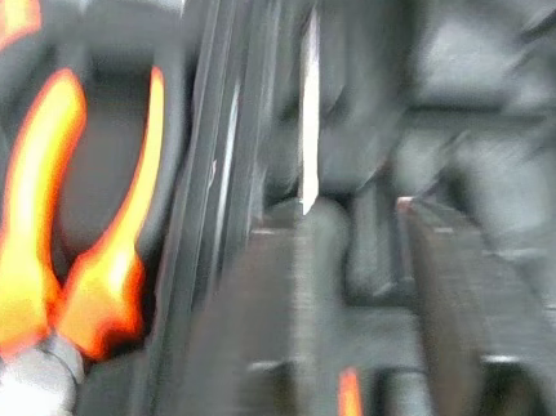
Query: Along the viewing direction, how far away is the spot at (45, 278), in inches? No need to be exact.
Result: Roughly 6 in.
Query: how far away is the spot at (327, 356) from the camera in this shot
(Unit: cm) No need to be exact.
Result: Roughly 13 cm.
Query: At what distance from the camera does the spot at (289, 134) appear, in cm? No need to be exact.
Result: Roughly 17 cm.
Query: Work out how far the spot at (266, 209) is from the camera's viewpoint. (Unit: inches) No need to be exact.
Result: Roughly 6 in.
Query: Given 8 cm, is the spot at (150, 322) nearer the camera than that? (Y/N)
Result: N.
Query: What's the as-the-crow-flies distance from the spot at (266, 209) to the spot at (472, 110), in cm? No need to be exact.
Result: Roughly 9 cm.
